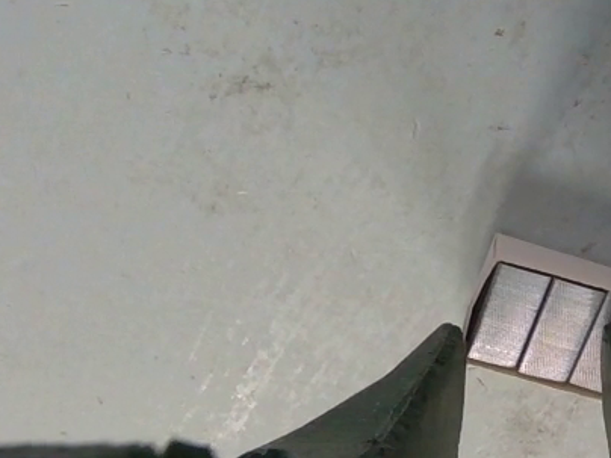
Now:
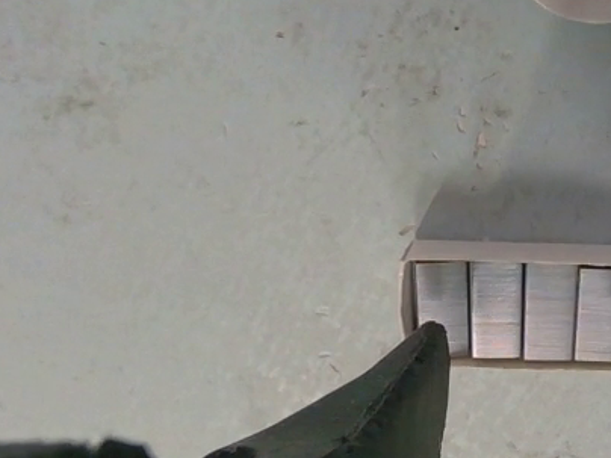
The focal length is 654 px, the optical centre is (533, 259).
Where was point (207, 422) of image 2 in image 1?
hidden
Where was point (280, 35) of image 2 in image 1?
[499, 33]
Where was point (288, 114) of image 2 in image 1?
[489, 117]
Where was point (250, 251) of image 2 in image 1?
[416, 257]
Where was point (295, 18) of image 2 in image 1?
[519, 17]
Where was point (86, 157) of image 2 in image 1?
[251, 144]
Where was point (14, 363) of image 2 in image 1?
[124, 356]
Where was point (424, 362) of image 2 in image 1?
on the gripper
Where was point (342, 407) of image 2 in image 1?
on the gripper
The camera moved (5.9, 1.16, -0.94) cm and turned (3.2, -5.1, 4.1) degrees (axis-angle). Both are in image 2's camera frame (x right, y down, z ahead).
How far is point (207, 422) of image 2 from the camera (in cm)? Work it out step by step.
Match in image 1: hidden, so can't triangulate
Depth by eye ≈ 18.8 cm
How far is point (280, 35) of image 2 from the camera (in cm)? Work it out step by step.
Match in image 1: (499, 33)
Lens distortion: small
Without the rotation = (499, 33) rotated by (-3.2, 5.1, -4.1) degrees = (543, 74)
Parallax in x = 543 - 280 = 263 px
Pixels from centre = 543 - 533 = 10 px
Depth = (focal length × move right - pixels from centre × move ahead) / parallax = (654 × 5.9 - 10 × (-0.94)) / 263 = (3858.6 - (-9.4)) / 263 = 3868 / 263 = 14.7 cm
